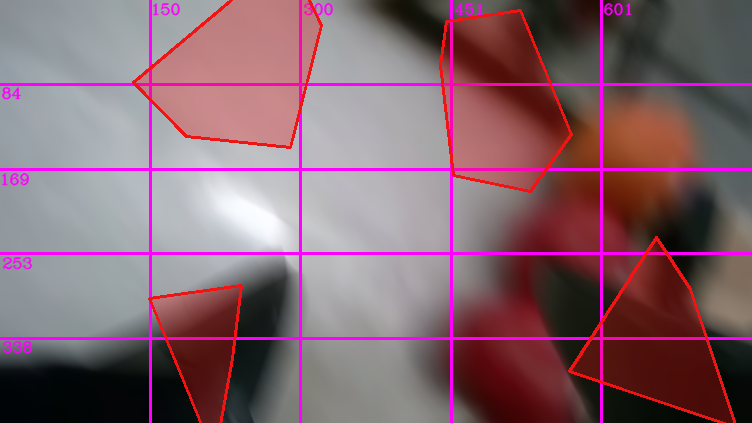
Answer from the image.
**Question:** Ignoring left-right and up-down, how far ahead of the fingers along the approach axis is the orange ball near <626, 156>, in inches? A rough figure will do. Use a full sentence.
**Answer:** Measured along the approach axis, the fingertips are short of the orange ball near <626, 156> by 5 inches.

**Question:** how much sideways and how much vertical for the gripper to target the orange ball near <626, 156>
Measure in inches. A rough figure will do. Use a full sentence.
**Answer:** Pointing the fingers straight at the orange ball near <626, 156> calls for a shift of 5 inches to the right and 0 inches up.

